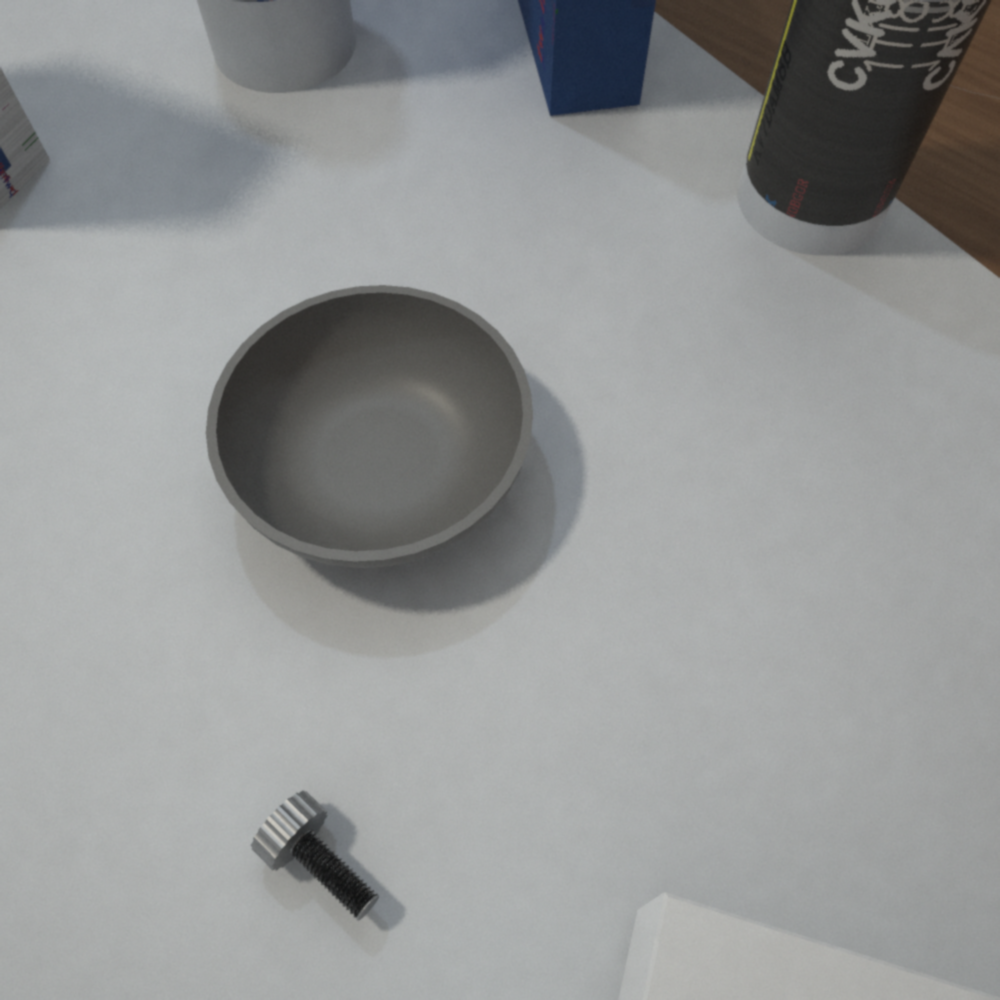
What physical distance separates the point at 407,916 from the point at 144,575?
0.127 metres

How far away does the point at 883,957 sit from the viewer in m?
0.240

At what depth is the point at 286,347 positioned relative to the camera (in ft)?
0.993

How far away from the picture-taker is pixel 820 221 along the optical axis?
33.3cm

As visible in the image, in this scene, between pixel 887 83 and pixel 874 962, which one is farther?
pixel 887 83

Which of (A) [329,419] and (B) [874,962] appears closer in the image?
(B) [874,962]

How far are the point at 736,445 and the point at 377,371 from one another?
12.0 cm

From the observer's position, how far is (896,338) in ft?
1.083

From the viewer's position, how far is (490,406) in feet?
0.991

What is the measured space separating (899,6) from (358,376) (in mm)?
191

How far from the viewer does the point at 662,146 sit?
37.3cm

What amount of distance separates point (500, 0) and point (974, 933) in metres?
0.390

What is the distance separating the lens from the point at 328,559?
25.9cm

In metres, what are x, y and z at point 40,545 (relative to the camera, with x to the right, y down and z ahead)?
(-0.142, 0.014, 0.294)

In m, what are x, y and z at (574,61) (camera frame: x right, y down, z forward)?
(0.028, -0.166, 0.360)

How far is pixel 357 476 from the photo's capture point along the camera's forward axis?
0.985 ft

